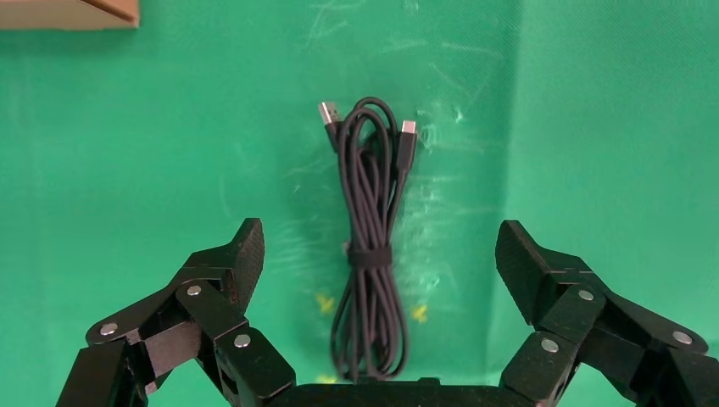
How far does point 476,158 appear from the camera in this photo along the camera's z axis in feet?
0.727

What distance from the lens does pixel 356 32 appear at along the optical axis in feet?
0.713

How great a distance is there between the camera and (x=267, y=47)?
22.5 centimetres

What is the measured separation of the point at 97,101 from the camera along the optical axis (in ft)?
0.799

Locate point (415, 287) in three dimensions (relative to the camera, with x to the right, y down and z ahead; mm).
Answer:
(36, 52, 241)

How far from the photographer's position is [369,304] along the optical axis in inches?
9.12

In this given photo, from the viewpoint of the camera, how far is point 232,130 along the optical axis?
23.7 cm

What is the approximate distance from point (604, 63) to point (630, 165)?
2.39 inches

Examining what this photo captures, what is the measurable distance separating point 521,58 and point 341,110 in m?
0.108

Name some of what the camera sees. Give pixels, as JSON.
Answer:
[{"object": "data cable", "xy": [372, 254]}]

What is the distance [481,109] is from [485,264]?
9.5cm

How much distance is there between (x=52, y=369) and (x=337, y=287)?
0.779 ft

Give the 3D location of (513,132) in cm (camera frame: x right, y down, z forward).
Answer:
(9.0, -4.4, 21.7)

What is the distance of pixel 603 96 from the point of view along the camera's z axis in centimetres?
20.8

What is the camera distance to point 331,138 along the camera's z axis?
0.218m
